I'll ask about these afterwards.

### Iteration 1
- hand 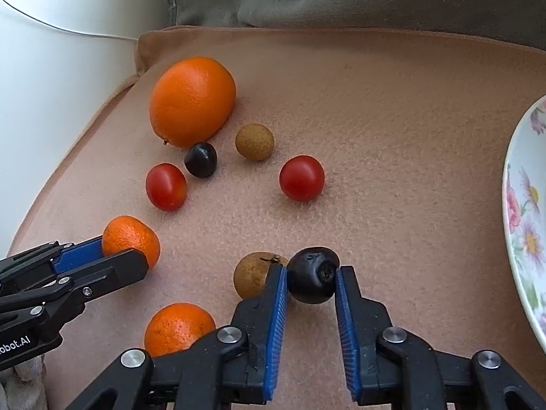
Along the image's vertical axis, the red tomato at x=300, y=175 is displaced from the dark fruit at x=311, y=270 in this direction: up.
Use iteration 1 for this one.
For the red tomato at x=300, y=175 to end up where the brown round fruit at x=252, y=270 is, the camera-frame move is 2 cm left, 4 cm down and 3 cm back.

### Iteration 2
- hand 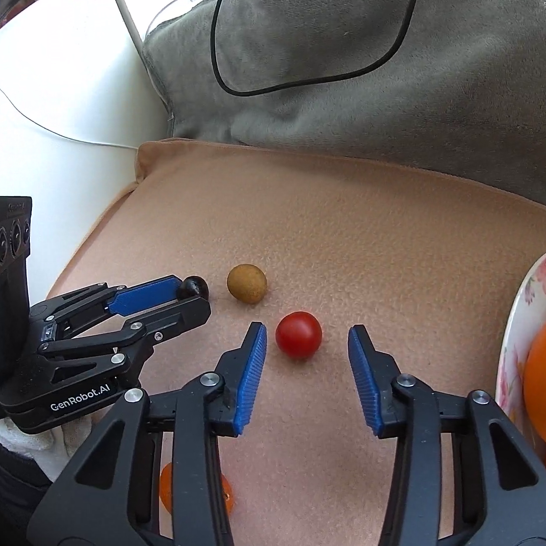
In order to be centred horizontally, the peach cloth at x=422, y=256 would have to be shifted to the left.
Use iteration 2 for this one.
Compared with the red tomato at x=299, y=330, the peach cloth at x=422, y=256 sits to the right in the photo.
